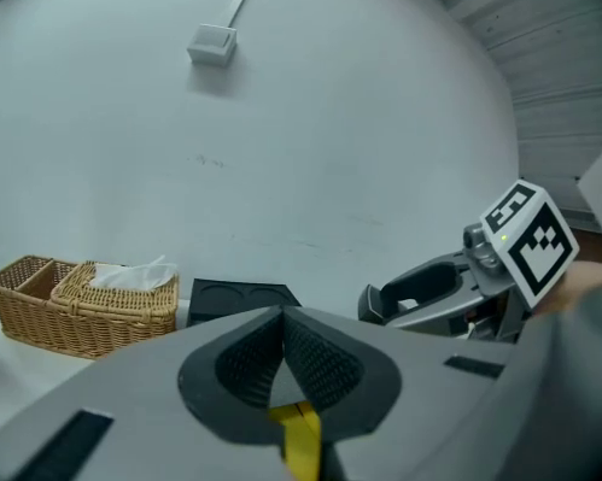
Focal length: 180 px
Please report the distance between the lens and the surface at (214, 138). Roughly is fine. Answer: The surface at (214, 138) is at a depth of 32 cm.
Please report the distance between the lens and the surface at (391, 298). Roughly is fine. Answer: The surface at (391, 298) is at a depth of 24 cm.
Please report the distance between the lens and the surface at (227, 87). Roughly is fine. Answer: The surface at (227, 87) is at a depth of 29 cm.
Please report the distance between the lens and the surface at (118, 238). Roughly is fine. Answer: The surface at (118, 238) is at a depth of 30 cm.
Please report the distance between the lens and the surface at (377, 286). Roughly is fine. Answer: The surface at (377, 286) is at a depth of 54 cm.
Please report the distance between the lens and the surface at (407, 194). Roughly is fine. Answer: The surface at (407, 194) is at a depth of 50 cm.
